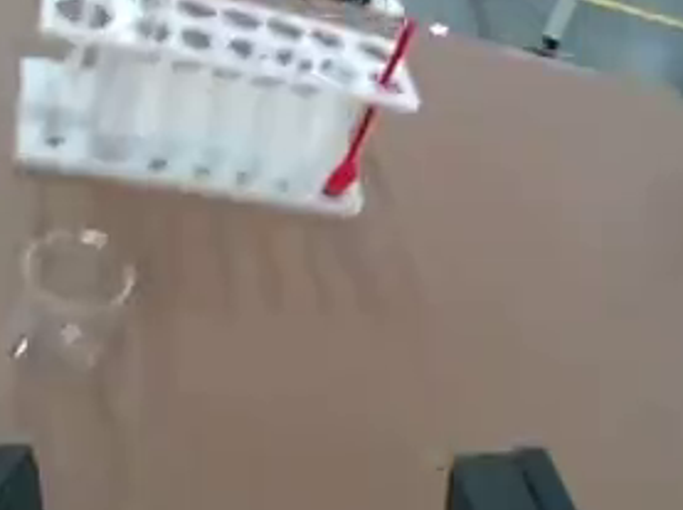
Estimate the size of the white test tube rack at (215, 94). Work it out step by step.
True size ≈ 21.5 cm
Edges: (26, 60), (355, 126)
Size in the image = √((355 − 26)² + (126 − 60)²) = 336 px
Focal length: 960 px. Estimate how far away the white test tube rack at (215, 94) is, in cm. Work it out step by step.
Distance from the camera = focal length × true size ÷ size in the image = 960 × 21.5 ÷ 336 = 61.4 cm
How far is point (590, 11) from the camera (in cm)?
315.3
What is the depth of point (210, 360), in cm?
48.9
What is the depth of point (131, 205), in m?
0.554
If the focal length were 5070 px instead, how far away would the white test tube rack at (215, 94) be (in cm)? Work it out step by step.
Distance from the camera = focal length × true size ÷ size in the image = 5070 × 21.5 ÷ 336 = 324.4 cm
